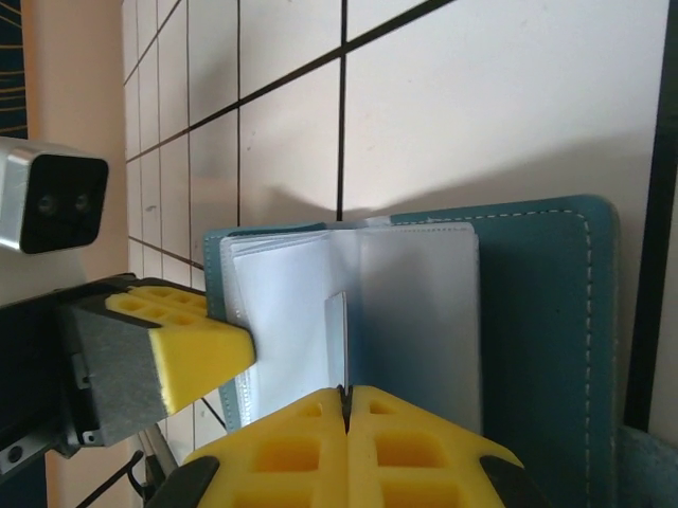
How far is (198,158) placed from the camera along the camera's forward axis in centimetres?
29.3

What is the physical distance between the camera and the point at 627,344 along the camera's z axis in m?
0.08

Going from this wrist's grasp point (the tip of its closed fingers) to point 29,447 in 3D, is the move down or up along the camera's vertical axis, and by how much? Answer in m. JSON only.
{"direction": "down", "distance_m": 0.040}

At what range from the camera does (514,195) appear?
0.318 ft

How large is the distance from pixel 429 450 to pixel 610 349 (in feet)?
0.13

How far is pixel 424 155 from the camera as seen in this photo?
11.9 cm

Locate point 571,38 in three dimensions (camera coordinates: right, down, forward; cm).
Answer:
(4.8, -4.5, 8.5)

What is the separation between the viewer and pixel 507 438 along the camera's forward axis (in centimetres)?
9.4

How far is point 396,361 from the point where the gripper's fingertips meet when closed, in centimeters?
2.9

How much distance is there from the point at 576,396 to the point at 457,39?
0.294 ft

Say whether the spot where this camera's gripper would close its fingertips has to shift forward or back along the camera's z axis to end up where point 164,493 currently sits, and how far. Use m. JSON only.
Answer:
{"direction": "back", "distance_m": 0.038}

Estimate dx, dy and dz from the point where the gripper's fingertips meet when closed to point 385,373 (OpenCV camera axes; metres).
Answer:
(0.011, -0.001, 0.029)

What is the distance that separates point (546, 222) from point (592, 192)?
0.035 feet

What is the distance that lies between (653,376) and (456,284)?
1.61 inches

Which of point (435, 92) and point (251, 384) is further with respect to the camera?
point (251, 384)

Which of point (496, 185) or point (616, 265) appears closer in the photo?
point (616, 265)

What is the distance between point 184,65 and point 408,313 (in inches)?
11.37

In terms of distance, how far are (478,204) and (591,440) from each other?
57 millimetres

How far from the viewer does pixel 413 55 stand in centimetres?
12.1

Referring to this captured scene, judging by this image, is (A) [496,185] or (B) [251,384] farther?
(B) [251,384]

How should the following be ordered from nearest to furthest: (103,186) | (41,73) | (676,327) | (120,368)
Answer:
(676,327)
(120,368)
(103,186)
(41,73)

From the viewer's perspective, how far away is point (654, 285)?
2.95 inches

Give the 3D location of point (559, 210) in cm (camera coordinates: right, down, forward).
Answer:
(4.4, -1.0, 8.2)

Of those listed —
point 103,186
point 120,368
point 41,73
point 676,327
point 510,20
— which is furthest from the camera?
point 41,73

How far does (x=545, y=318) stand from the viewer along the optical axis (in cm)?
8.6

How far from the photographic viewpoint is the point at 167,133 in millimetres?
365

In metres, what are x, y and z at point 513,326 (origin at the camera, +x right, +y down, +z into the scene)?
(0.039, 0.015, 0.092)
